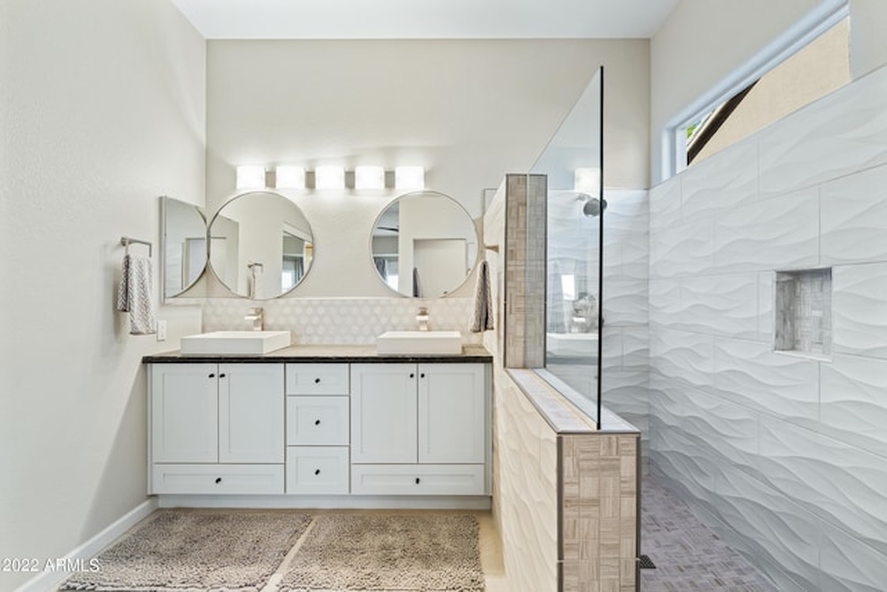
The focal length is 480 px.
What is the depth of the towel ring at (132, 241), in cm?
248.0
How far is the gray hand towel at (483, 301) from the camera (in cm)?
265.6
